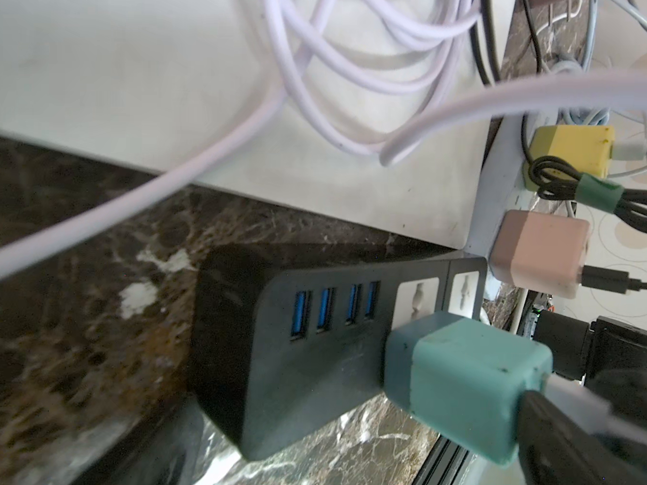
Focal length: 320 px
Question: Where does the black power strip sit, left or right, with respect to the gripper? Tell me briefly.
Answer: Easy: left.

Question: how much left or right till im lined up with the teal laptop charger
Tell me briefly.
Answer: Should be 34 mm right.

